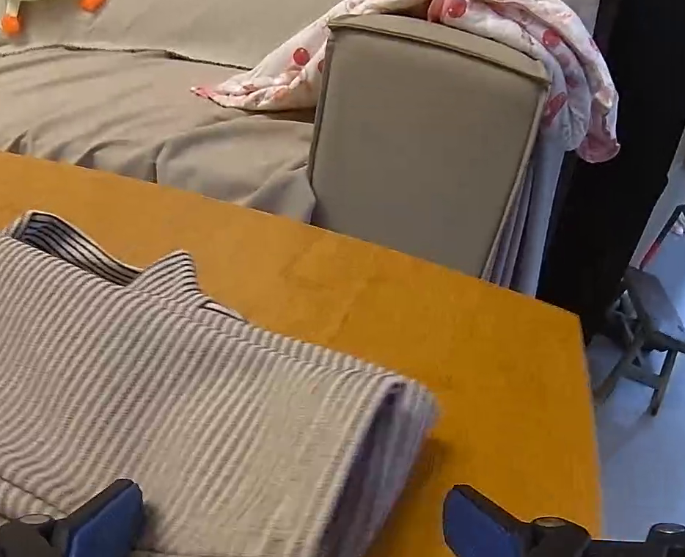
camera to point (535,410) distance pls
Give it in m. The camera is 0.256 m from point (535,410).
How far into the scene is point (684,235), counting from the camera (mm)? Point (684,235) sits about 2608 mm away.
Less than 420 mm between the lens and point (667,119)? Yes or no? No.
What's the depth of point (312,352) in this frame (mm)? The camera is 169 mm from point (312,352).
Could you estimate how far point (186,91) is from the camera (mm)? About 894 mm from the camera.
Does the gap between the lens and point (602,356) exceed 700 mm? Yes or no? Yes.
